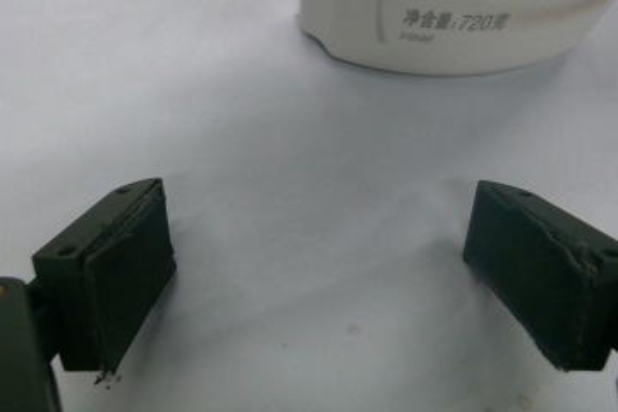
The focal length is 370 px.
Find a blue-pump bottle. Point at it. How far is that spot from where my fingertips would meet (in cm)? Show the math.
Where the fingertips would meet: pixel (311, 190), depth ~ 10.8 cm
Blue-pump bottle: pixel (447, 33), depth ~ 10.9 cm
Forward = object depth - fingertip depth = 10.9 - 10.8 = 0.1 cm
Right of the fingertips ~ 4.0 cm
Down from the fingertips ~ -4.6 cm
Straight-line distance = sqrt(forward**2 + right**2 + down**2) = sqrt(0.1**2 + 4.0**2 + (-4.6)**2) = 6.1 cm
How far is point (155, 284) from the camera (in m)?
0.083
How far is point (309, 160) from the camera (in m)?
0.116
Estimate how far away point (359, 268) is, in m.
0.102
